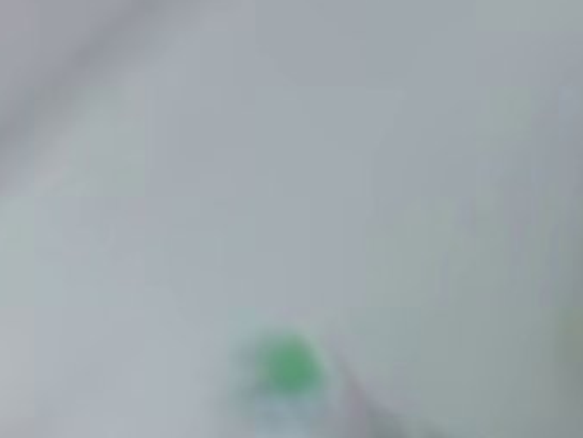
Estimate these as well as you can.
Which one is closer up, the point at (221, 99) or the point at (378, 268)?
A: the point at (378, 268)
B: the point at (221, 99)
A

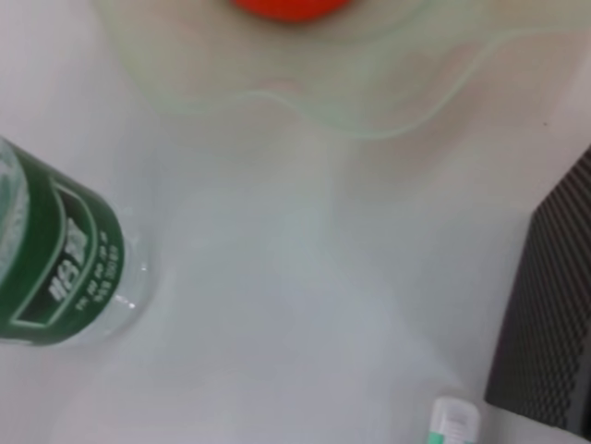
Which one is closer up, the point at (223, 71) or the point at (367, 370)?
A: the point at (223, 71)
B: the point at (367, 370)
B

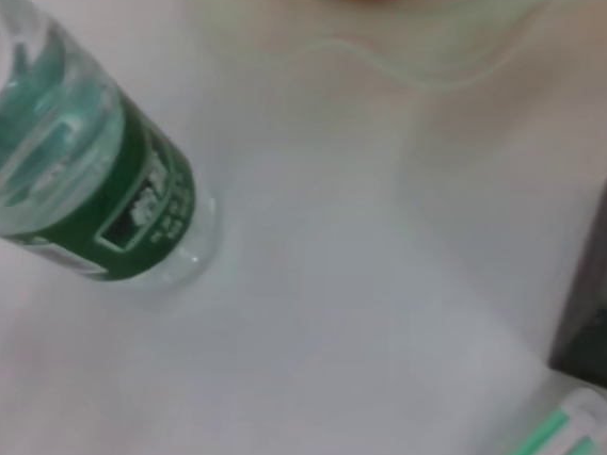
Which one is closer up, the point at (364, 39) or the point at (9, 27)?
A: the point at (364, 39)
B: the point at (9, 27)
B

